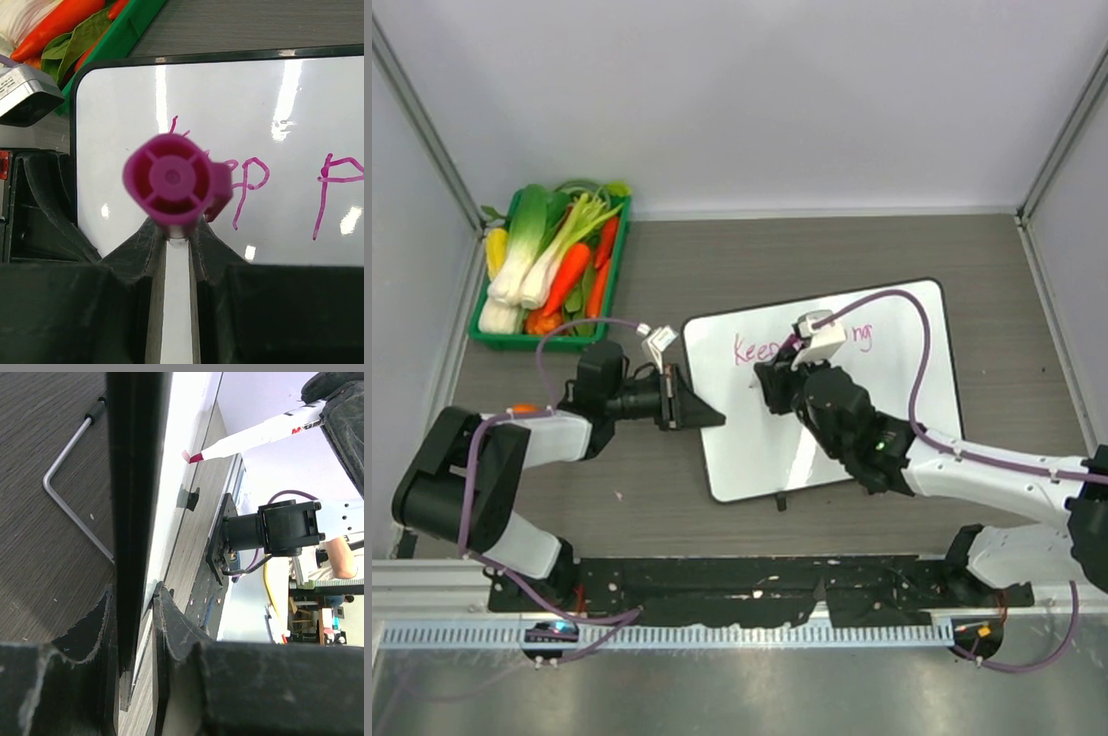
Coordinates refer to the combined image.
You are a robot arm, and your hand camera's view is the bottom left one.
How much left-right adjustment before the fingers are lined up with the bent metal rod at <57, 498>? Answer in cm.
Left 6.0 centimetres
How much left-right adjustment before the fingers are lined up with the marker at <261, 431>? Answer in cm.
Right 5.7 centimetres
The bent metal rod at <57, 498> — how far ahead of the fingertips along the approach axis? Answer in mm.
~98 millimetres
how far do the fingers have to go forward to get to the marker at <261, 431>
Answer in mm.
~42 millimetres
